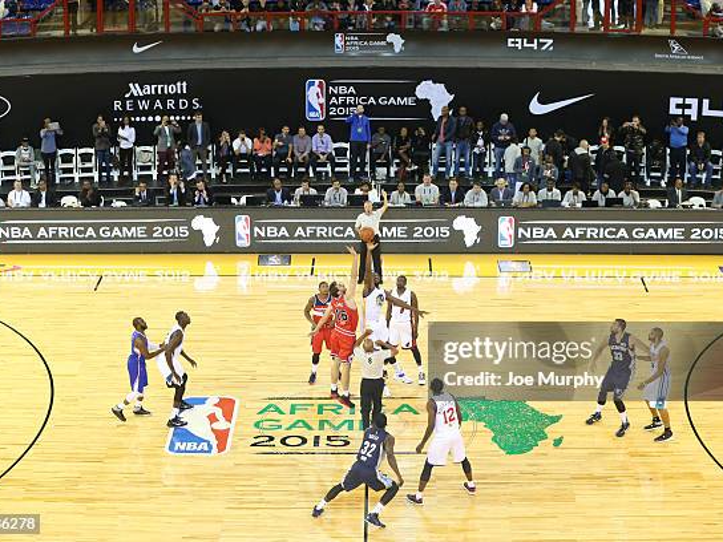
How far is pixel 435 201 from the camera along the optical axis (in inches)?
1125

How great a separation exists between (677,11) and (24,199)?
15.9 m

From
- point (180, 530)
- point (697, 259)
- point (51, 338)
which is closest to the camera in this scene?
point (180, 530)

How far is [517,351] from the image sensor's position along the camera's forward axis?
71.4 feet

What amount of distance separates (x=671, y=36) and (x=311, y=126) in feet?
29.6

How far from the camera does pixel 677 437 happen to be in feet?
62.5

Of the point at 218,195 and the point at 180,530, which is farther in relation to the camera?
the point at 218,195

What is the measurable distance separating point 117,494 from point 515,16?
1761 cm

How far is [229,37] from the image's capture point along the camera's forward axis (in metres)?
30.9

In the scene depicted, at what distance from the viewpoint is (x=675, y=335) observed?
23.4 m

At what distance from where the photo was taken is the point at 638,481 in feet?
58.1

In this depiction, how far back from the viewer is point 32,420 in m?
19.7

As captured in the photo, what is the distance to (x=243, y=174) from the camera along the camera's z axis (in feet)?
104

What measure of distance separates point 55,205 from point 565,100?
1265 centimetres

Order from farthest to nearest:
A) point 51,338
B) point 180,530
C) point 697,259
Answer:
1. point 697,259
2. point 51,338
3. point 180,530

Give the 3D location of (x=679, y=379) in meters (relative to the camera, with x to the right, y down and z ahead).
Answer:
(5.25, 1.79, 21.18)

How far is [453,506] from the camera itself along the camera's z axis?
17.0m

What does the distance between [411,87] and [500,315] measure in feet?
31.0

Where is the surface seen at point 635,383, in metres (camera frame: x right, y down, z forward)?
(4.17, 1.71, 19.49)

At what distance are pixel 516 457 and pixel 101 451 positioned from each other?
600 centimetres

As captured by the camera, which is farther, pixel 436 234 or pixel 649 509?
pixel 436 234

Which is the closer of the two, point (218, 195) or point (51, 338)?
point (51, 338)

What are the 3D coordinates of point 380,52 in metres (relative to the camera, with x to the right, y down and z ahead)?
(0.46, -5.23, 30.67)
